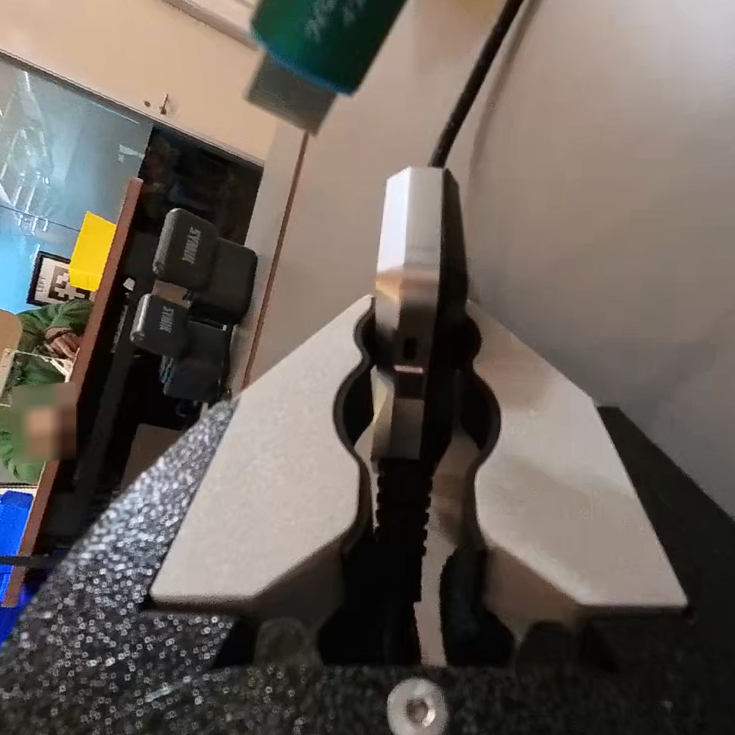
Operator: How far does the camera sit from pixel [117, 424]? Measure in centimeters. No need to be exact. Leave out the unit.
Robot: 170
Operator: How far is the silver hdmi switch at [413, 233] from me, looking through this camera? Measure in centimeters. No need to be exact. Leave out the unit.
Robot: 11
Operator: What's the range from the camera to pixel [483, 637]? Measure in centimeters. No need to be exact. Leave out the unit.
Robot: 14
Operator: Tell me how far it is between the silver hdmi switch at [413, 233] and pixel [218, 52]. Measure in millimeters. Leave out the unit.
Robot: 4747
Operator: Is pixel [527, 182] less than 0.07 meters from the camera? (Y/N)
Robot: N
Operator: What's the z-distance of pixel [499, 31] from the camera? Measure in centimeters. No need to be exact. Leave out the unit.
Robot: 20
